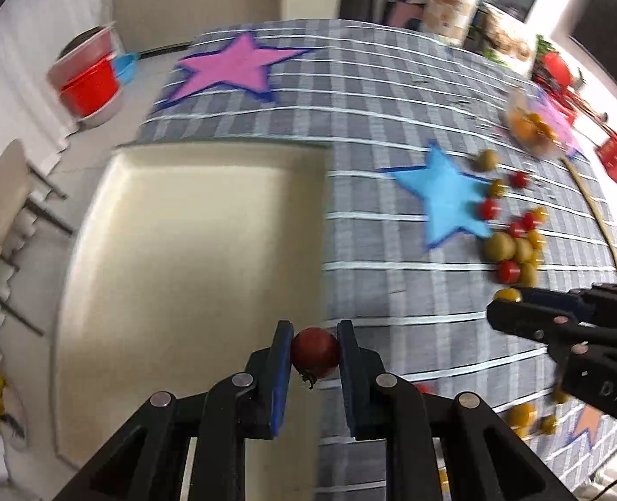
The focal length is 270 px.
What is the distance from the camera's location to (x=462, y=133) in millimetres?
266

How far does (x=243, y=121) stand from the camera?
0.253m

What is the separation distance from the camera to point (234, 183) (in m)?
0.222

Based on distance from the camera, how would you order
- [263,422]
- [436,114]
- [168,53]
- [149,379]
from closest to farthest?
[263,422]
[149,379]
[436,114]
[168,53]

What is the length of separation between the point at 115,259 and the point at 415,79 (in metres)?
0.421

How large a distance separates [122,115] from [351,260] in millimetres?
1501

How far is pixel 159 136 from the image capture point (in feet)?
0.804

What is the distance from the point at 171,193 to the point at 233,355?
150mm

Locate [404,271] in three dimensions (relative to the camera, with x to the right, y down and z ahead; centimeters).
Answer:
(7.4, 1.6, 19.9)

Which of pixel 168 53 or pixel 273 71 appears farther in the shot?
pixel 168 53

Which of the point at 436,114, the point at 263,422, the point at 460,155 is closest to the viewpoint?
the point at 263,422

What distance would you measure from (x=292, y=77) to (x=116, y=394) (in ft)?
1.249

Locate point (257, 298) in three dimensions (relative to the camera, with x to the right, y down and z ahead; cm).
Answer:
(-3.6, 3.4, 18.6)

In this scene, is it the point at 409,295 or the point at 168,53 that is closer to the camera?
the point at 409,295

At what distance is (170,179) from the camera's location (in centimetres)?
22.3

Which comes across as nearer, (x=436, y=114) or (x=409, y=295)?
(x=409, y=295)

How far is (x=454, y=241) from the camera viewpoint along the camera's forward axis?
0.212 m

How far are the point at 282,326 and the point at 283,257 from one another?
8.7 centimetres

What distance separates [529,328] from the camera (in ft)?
0.319

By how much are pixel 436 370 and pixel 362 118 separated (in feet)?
0.821

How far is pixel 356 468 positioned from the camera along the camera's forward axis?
14.3cm

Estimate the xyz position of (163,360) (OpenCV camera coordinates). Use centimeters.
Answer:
(-10.5, 7.8, 16.3)

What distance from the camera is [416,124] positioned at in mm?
267
